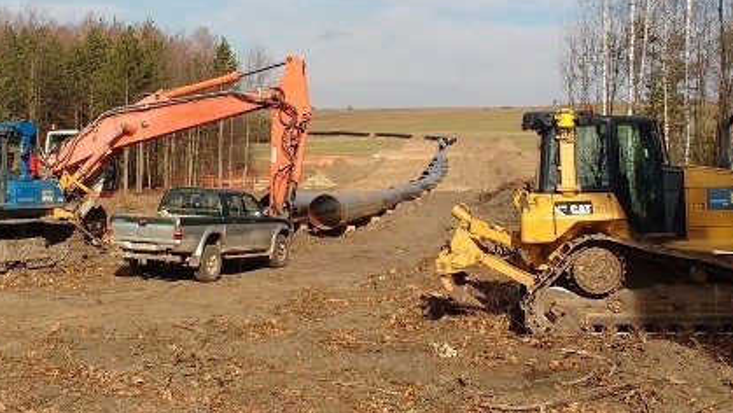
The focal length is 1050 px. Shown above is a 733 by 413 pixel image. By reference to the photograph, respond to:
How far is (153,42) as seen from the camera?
4703 centimetres

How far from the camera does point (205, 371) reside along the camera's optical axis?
10565 mm

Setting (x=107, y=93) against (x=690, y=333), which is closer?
(x=690, y=333)

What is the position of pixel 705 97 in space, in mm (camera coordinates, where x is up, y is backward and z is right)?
(3703, -36081, 11310)

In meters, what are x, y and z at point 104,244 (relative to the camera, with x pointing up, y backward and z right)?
(-0.74, -20.04, -5.09)

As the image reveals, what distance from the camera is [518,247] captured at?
13.0 meters

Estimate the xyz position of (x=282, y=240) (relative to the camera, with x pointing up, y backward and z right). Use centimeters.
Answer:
(-66, -2038, -164)

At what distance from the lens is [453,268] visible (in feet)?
42.1

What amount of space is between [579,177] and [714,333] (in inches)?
90.2

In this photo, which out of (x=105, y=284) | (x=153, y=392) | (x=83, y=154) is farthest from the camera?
(x=83, y=154)

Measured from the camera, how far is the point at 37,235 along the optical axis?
18.8m

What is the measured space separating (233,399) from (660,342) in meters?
4.92

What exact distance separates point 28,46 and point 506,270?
3610 cm

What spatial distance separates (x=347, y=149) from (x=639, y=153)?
5854cm

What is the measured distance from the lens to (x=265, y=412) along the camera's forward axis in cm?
901

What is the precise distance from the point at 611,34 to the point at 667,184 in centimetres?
2653

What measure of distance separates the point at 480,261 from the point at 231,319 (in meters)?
3.48

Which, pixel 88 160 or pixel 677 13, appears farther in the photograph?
pixel 677 13

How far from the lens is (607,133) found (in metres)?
12.5

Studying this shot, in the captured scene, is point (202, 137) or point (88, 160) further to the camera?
point (202, 137)

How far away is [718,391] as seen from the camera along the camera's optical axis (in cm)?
986

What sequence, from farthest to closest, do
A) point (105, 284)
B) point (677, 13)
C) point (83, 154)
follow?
point (677, 13) → point (83, 154) → point (105, 284)

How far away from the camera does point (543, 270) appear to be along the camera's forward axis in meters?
12.5
